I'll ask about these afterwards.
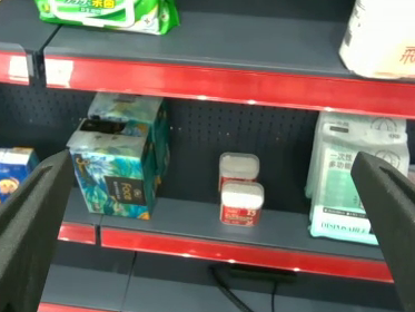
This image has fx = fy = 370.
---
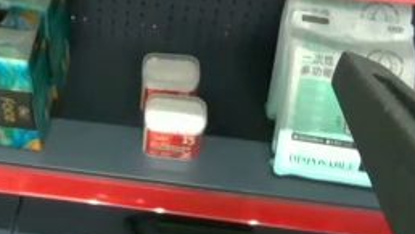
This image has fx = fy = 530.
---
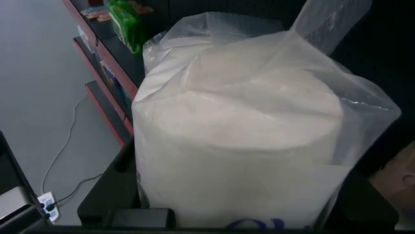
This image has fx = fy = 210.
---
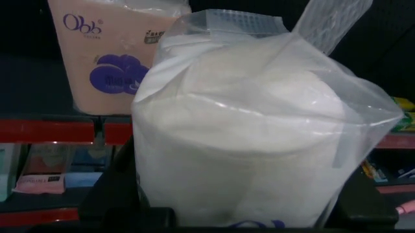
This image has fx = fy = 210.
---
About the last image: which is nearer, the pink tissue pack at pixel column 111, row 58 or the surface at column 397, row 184 Going with the pink tissue pack at pixel column 111, row 58.
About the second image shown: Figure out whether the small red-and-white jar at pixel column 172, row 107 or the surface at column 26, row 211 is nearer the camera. The small red-and-white jar at pixel column 172, row 107, by the look of it.
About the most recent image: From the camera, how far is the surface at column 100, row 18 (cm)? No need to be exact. It's about 24 cm away.
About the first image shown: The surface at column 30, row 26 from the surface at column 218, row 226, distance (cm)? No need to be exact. Straight line: 48 cm.
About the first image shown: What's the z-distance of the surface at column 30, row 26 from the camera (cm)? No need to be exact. About 49 cm.
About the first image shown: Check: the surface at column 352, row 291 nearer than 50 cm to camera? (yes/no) No.
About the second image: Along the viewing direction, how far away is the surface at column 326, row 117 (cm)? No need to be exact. Maybe 77 cm.
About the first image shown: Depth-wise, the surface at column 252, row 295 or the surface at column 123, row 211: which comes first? Going with the surface at column 123, row 211.
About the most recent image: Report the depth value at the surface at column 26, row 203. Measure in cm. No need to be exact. It's 59 cm away.
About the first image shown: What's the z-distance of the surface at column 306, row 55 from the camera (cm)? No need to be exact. Maybe 47 cm.
